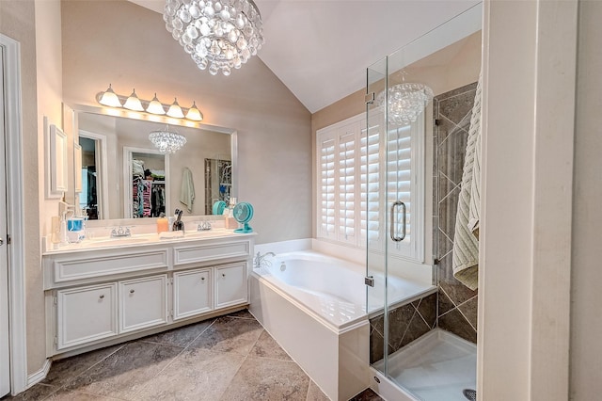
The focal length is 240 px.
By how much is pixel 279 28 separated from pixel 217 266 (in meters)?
2.55

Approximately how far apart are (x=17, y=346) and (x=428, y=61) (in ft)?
11.9

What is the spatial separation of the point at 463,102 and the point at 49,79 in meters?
3.21

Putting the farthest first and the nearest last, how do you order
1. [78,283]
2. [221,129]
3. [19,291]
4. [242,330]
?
1. [221,129]
2. [242,330]
3. [78,283]
4. [19,291]

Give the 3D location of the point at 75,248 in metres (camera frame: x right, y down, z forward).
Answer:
(-1.67, 0.35, 1.80)

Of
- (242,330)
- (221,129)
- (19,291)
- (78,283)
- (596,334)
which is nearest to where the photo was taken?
(596,334)

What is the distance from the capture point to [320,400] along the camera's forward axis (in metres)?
1.50

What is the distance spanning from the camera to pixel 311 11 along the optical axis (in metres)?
2.27

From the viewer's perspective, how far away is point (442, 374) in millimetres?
1745

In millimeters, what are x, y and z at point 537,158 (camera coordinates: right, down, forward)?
(341, -60, 351)

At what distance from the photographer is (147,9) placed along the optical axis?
243 cm

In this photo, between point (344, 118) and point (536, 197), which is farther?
point (344, 118)

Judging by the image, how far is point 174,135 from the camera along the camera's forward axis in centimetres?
257

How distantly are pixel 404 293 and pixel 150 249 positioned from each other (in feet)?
7.10

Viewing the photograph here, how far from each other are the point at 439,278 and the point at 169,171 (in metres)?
2.81

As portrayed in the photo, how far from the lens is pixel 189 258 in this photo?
7.30ft

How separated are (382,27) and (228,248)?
247 cm

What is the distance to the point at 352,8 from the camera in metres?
2.08

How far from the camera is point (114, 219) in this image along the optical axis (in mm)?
2297

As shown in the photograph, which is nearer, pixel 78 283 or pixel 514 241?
pixel 514 241

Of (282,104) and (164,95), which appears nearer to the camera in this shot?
(164,95)

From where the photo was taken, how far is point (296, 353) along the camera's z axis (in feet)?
5.98

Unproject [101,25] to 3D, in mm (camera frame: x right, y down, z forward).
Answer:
(-1818, -1587, 2215)
